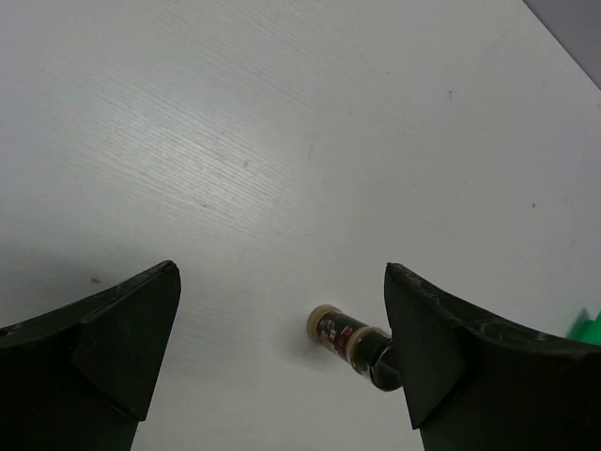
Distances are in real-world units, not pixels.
The distance from the spot at x=21, y=182 to the spot at x=274, y=126 is 7.8 in.
Of the spot at x=21, y=182 and the spot at x=412, y=17, the camera is closer to the spot at x=21, y=182.
The distance from the camera to the spot at x=540, y=184 is 19.6 in.
In camera coordinates, the spot at x=274, y=126 has a depth of 13.1 in.
Of the spot at x=465, y=46 and the spot at x=287, y=267, the more remote from the camera is the spot at x=465, y=46.
The range from the camera to the spot at x=227, y=127 is 12.4 in.
The spot at x=227, y=127 and the spot at x=465, y=46 are 11.9 in apart.
